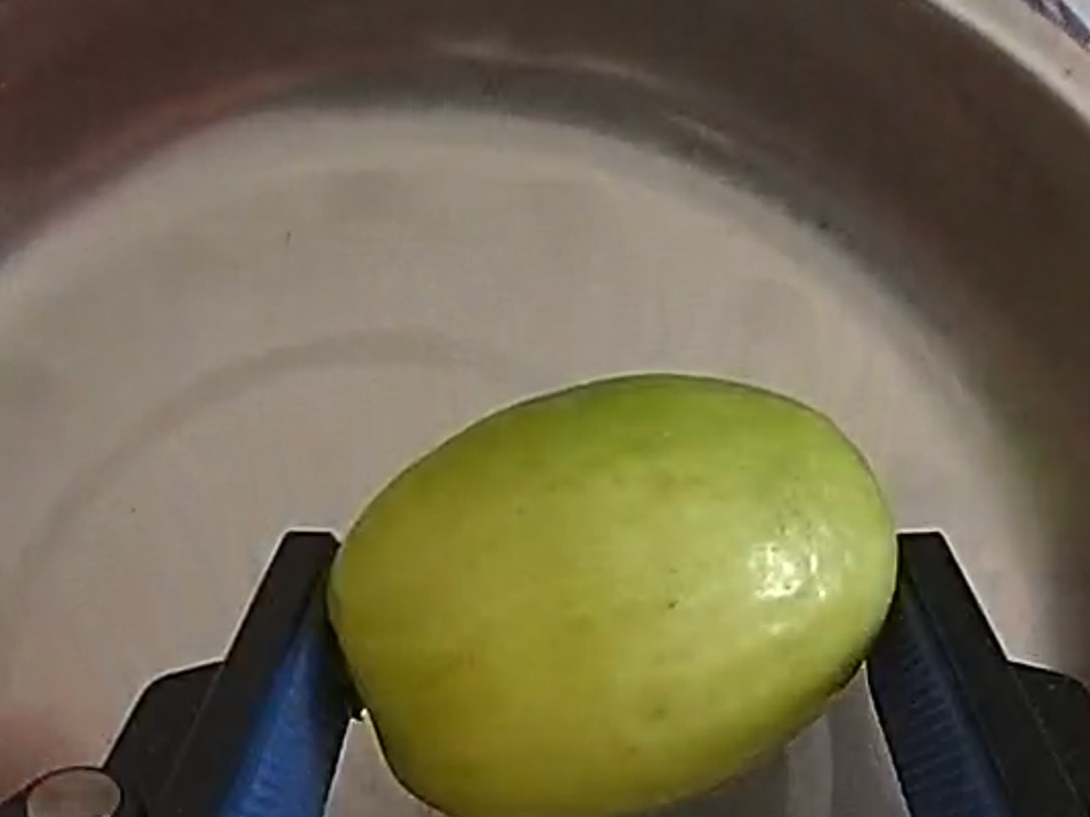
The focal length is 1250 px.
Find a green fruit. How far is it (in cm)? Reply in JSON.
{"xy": [624, 585], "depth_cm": 9.4}
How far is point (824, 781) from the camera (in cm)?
13.5
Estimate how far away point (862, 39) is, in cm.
14.7
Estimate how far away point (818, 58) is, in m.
0.152
